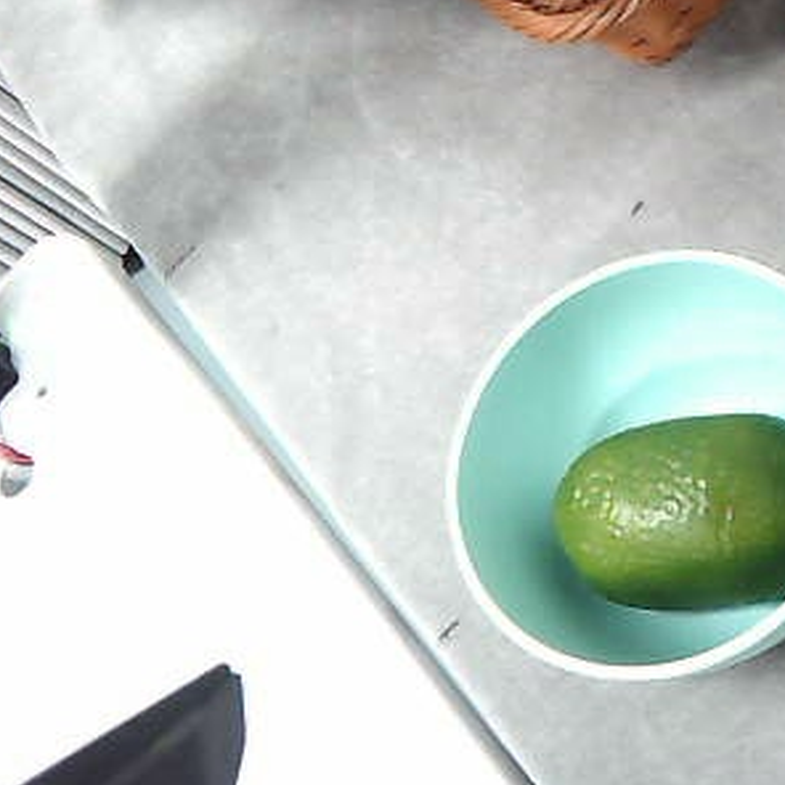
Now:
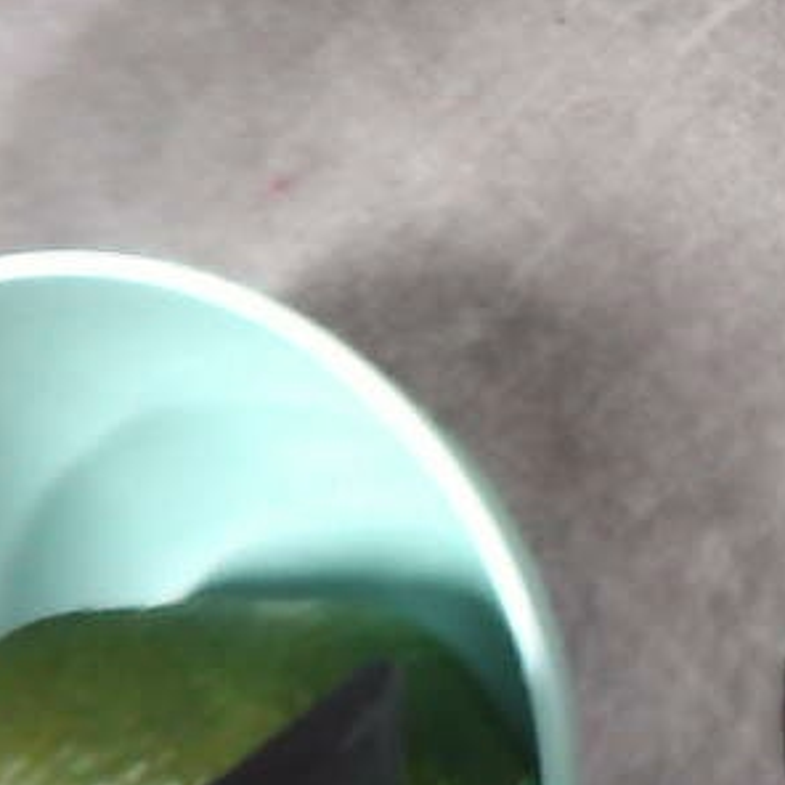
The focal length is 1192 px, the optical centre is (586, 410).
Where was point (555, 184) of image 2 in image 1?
out of view
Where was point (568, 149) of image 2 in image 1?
out of view
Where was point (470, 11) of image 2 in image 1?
out of view
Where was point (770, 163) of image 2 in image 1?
out of view
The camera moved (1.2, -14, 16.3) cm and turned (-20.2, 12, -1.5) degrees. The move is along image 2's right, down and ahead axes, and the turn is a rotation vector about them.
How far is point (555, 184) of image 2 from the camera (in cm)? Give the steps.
Same point in image 1: out of view, so can't triangulate
Depth ≈ 18.2 cm
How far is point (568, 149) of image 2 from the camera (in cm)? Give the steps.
Same point in image 1: out of view, so can't triangulate
Depth ≈ 18.2 cm
